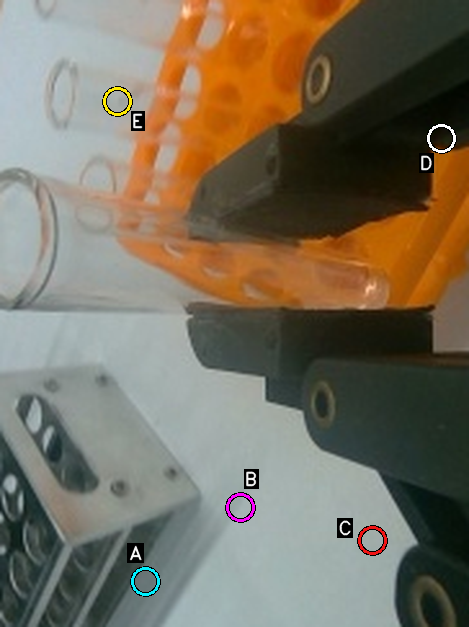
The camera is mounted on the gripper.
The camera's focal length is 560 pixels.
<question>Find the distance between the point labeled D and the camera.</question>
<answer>79 millimeters</answer>
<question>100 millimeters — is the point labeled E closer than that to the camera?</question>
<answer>nope</answer>
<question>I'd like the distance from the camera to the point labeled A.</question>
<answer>301 millimeters</answer>
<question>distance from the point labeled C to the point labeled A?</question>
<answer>147 millimeters</answer>
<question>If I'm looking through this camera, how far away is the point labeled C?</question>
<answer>210 millimeters</answer>
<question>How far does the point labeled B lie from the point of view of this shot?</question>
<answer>254 millimeters</answer>
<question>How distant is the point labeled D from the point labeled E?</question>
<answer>92 millimeters</answer>
